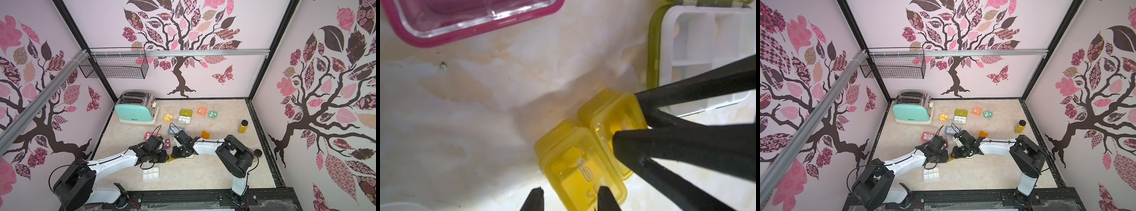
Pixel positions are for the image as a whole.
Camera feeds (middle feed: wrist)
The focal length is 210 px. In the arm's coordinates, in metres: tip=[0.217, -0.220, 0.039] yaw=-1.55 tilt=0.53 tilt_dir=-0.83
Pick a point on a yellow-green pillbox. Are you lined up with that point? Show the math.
Yellow-green pillbox: at (704, 54)
Going straight down, the gripper lands at: (564, 200)
Offset right in the image ≈ 0.106 m
Offset up in the image ≈ 0.062 m
Image right, in the arm's axes = (cos(yaw), sin(yaw)) = (cos(-1.55), sin(-1.55)) = (0.021, -1.000)
Image up, in the arm's axes = (-sin(yaw), cos(yaw)) = (1.000, 0.021)
Move = offset right × image right + offset up × image up = 0.106 × (0.021, -1.000) + 0.062 × (1.000, 0.021) = (0.064, -0.105) m
New position = tip + move = (0.217, -0.220) + (0.064, -0.105) = (0.281, -0.325) m
Length of the move = √(0.064² + (-0.105)²) = 0.123 m
Lined up (within 0.02 m)? 0.123 ≥ 0.02, so no
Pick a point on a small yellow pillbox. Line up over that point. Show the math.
Small yellow pillbox: at (574, 162)
Going straight down, the gripper lands at: (564, 200)
Offset right in the image ≈ 0.005 m
Offset up in the image ≈ 0.016 m
Image right, in the arm's axes = (cos(yaw), sin(yaw)) = (cos(-1.55), sin(-1.55)) = (0.021, -1.000)
Image up, in the arm's axes = (-sin(yaw), cos(yaw)) = (1.000, 0.021)
Move = offset right × image right + offset up × image up = 0.005 × (0.021, -1.000) + 0.016 × (1.000, 0.021) = (0.016, -0.005) m
New position = tip + move = (0.217, -0.220) + (0.016, -0.005) = (0.233, -0.225) m
Length of the move = √(0.016² + (-0.005)²) = 0.017 m
Lined up already (within 0.02 m)? 0.017 < 0.02, so yes
